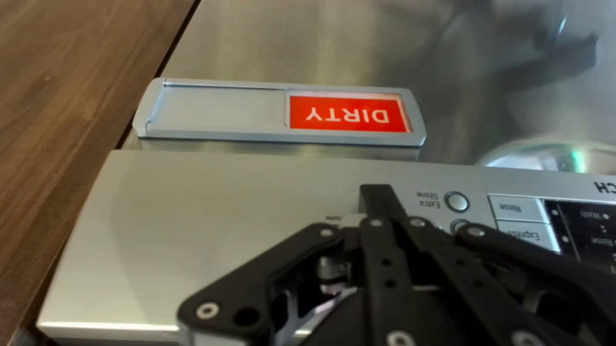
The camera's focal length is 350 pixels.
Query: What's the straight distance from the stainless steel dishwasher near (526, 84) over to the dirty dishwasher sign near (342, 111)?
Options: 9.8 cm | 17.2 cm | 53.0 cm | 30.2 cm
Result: 17.2 cm
